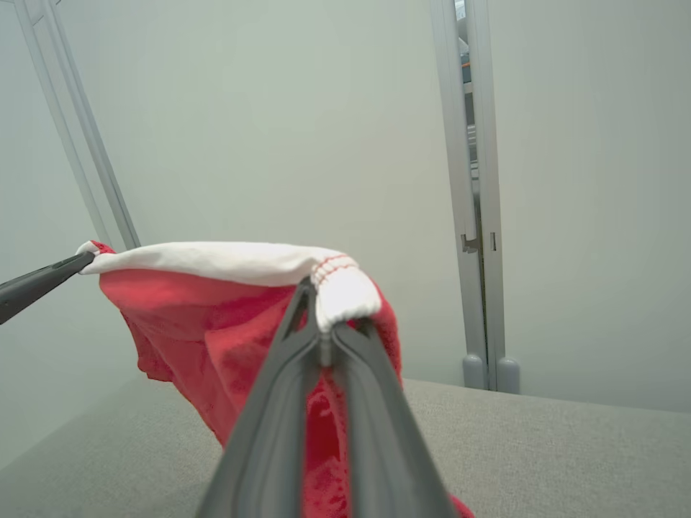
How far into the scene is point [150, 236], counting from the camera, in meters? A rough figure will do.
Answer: 1.05 m
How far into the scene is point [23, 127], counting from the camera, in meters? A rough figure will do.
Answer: 0.83 m
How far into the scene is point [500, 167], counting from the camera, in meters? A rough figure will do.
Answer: 0.61 m
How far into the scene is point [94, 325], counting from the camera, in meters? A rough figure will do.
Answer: 0.94 m
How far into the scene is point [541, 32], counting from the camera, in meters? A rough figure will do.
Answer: 0.52 m
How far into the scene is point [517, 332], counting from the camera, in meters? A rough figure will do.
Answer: 0.70 m
